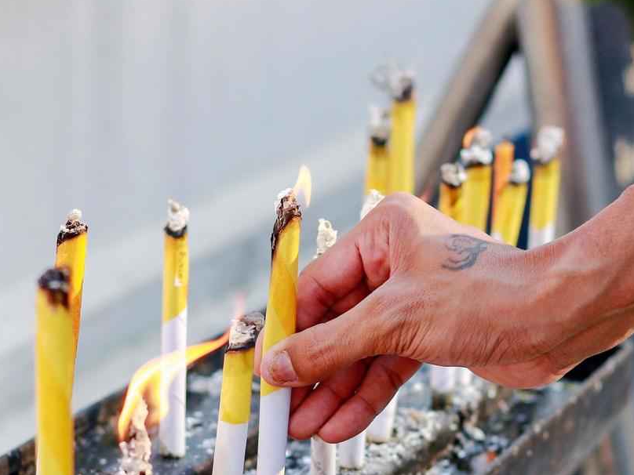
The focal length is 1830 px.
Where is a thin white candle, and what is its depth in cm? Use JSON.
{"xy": [175, 333], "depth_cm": 88.7}
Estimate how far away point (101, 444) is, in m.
0.942
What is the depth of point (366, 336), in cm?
82.6
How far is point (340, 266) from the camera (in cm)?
90.0
